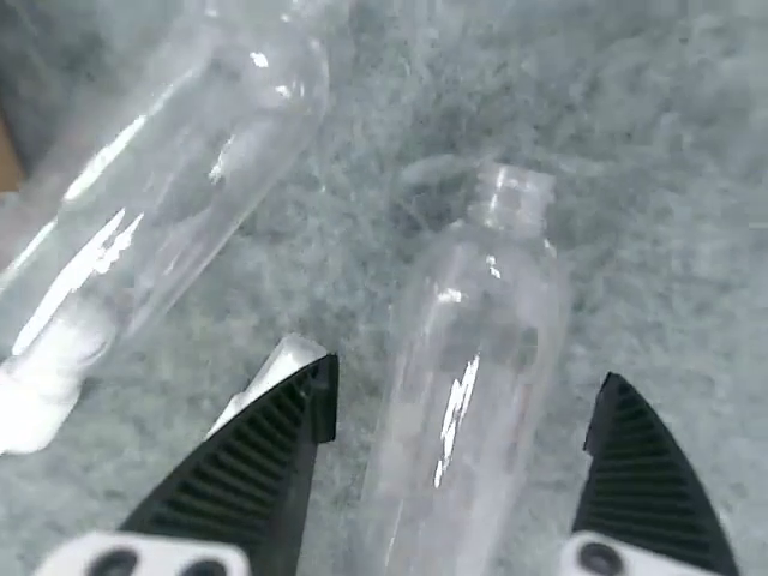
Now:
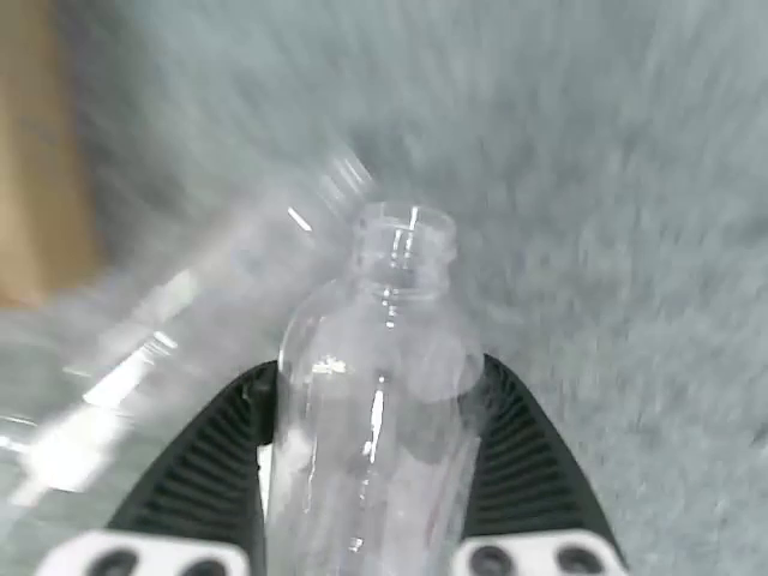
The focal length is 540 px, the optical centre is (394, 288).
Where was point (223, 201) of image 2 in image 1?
[137, 44]
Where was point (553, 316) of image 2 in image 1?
[648, 154]
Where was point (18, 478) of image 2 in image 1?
out of view
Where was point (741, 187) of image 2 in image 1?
out of view
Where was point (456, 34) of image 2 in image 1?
out of view
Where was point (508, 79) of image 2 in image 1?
out of view
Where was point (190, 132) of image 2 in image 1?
out of view
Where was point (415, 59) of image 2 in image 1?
out of view
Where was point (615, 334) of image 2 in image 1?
[745, 171]
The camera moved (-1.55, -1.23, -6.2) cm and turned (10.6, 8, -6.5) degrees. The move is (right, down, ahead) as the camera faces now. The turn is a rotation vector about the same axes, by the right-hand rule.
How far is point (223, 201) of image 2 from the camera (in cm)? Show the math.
Match in image 1: (137, 44)
Lens distortion: small
Without the rotation = (137, 44) rotated by (-10.6, -8, 6.5) degrees = (85, 112)
Parallax in x = 85 - 223 = -138 px
Pixels from centre = 85 - 394 = -309 px
Depth = (focal length * move right - pixels from centre * move ahead) / parallax = (540 * (-1.55) - (-309) * (-6.2)) / (-138) = (-837 - 1915.8) / (-138) = -2752.8 / (-138) = 19.9 cm
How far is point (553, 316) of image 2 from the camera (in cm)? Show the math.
Match in image 1: (648, 154)
Lens distortion: small
Without the rotation = (648, 154) rotated by (-10.6, -8, 6.5) degrees = (563, 284)
Parallax in y = 284 - 316 = -32 px
Pixels from centre = 284 - 288 = -4 px
Depth = (focal length * move down - pixels from centre * move ahead) / parallax = (540 * (-1.23) - (-4) * (-6.2)) / (-32) = (-664.2 - 24.8) / (-32) = -689 / (-32) = 21.5 cm
